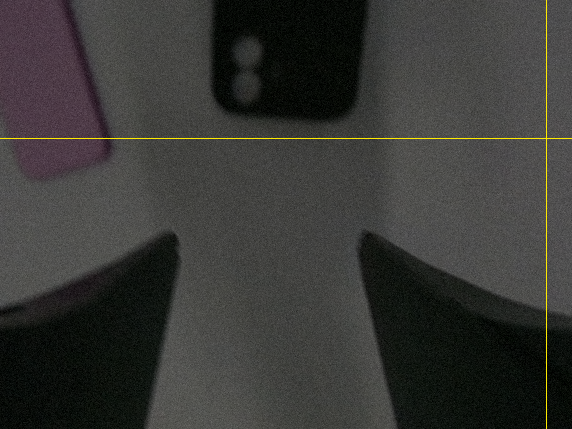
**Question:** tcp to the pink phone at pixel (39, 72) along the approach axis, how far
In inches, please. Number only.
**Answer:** 5.4

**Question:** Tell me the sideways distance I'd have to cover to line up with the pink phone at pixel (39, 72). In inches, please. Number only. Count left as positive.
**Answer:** 5.8

